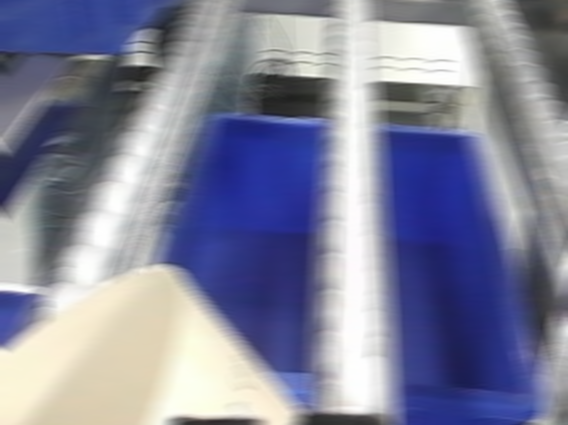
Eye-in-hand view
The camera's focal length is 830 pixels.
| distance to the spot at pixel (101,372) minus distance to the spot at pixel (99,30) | -29.3 cm. |
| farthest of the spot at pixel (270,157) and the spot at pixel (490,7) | The spot at pixel (270,157). |
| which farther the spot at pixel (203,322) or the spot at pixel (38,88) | The spot at pixel (38,88). |
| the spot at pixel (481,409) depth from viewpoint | 66.3 cm. |
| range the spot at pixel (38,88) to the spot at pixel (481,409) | 41.6 cm. |
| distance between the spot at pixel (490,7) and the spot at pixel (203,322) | 68.8 cm. |
